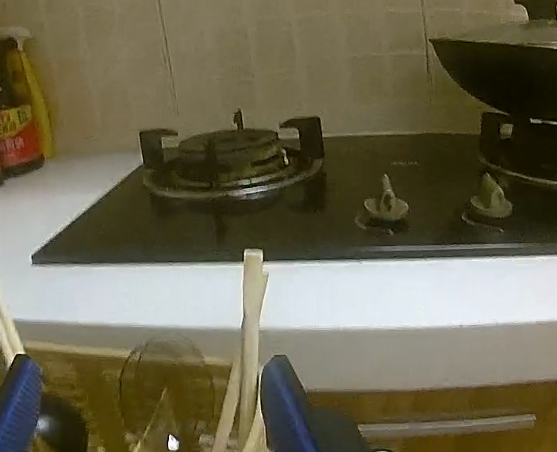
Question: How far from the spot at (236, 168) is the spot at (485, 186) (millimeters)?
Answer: roughly 270 millimeters

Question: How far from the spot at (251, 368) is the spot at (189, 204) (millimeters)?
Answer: roughly 325 millimeters

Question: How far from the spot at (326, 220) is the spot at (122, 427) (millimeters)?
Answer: roughly 258 millimeters

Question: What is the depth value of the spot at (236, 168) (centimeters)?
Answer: roughly 54.3 centimeters

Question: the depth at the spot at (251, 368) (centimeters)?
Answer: roughly 19.7 centimeters

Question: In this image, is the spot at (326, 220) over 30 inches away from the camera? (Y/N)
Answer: N

